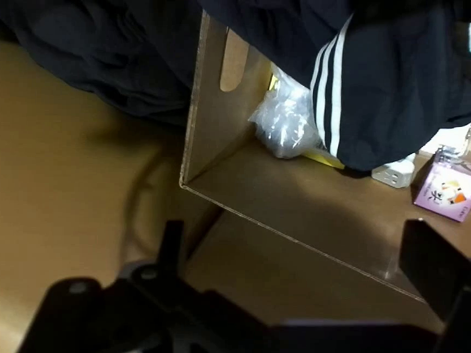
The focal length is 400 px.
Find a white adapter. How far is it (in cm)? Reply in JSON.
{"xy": [395, 172], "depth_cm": 54.2}
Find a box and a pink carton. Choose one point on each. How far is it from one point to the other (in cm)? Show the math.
Box: at (306, 210), depth ~ 46.6 cm
Pink carton: at (450, 190), depth ~ 49.9 cm
Offset across the image ~ 18.8 cm
Depth offset = 49.9 - 46.6 = 3.3 cm
Straight-line distance = sqrt(offset across the image**2 + depth offset**2) = sqrt(18.8**2 + 3.3**2) = 19.1 cm
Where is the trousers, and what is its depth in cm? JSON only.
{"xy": [393, 92], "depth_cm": 38.2}
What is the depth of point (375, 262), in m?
0.404
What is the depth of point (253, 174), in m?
0.513
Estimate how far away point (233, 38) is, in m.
0.415
